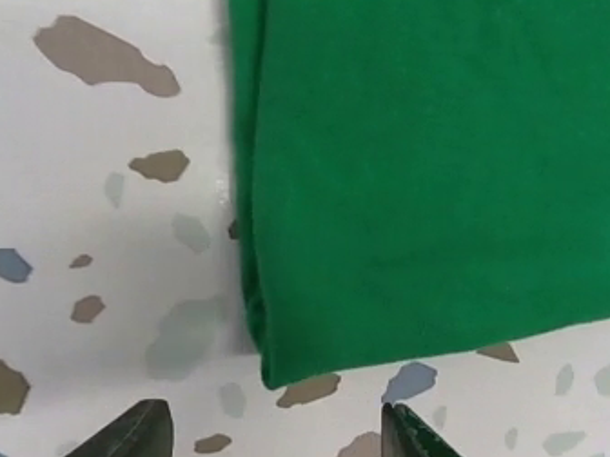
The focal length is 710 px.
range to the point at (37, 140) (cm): 15.9
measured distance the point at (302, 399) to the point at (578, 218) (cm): 9.5
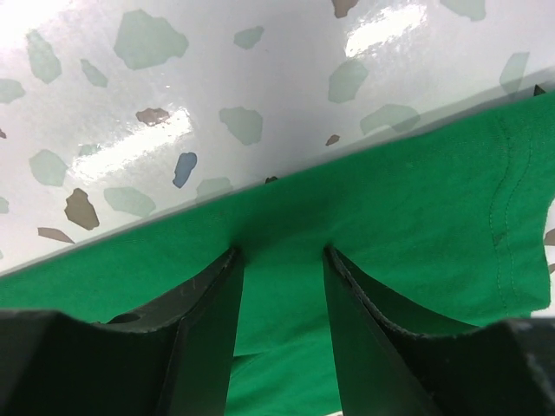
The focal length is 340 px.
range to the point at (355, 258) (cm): 14.9
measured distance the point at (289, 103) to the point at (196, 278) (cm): 6.2
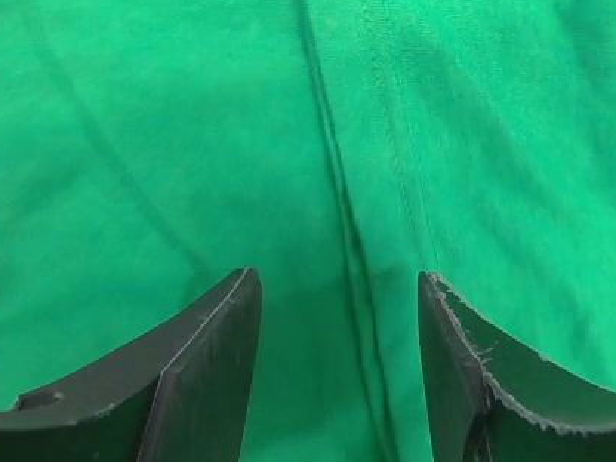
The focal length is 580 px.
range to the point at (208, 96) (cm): 15.5
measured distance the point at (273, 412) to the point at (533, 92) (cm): 11.9
